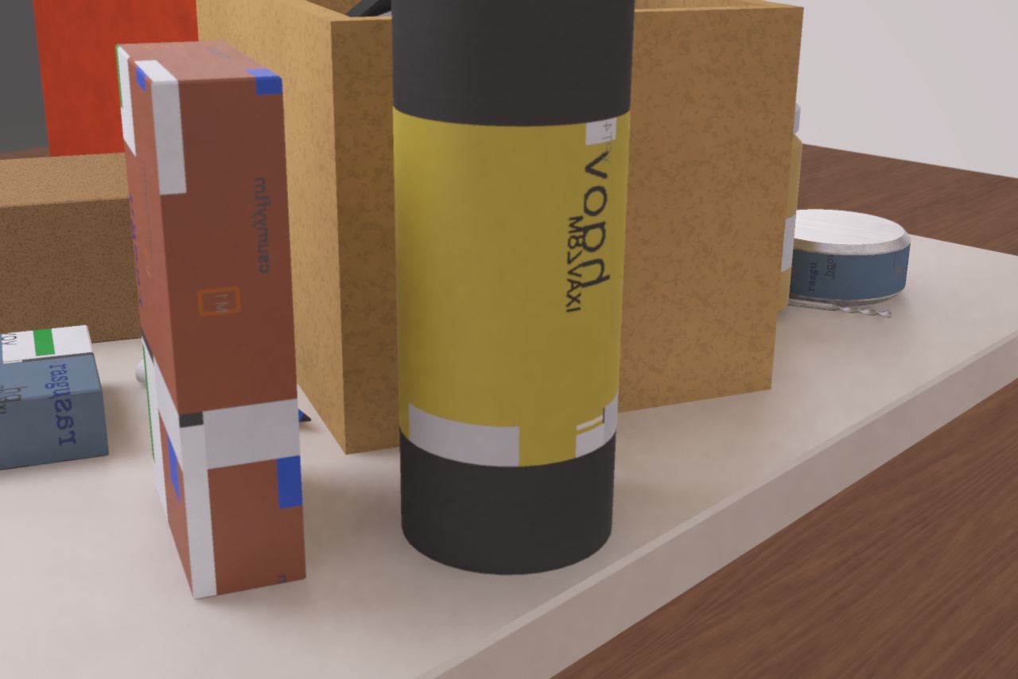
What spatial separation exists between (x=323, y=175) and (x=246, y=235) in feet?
0.396

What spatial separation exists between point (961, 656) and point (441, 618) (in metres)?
1.692

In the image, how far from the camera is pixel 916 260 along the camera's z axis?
2.590 ft

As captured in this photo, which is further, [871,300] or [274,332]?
[871,300]

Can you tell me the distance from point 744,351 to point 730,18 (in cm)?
14.7

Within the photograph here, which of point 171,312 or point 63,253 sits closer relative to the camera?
point 171,312

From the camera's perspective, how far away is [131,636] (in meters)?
0.391

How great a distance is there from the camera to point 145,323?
45.0 cm

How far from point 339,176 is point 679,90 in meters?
0.144

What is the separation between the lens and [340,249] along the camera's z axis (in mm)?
486

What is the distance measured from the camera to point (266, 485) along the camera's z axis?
407 mm

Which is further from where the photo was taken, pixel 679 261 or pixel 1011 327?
pixel 1011 327

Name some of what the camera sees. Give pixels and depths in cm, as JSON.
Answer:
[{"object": "can", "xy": [848, 258], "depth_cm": 68.9}]

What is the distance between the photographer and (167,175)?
1.194 ft

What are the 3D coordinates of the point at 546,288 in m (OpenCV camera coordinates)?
(0.012, -0.016, 0.395)

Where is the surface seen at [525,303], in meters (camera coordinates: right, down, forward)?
(0.005, -0.011, 0.395)

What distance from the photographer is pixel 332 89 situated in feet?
1.531

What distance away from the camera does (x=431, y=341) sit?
0.409m
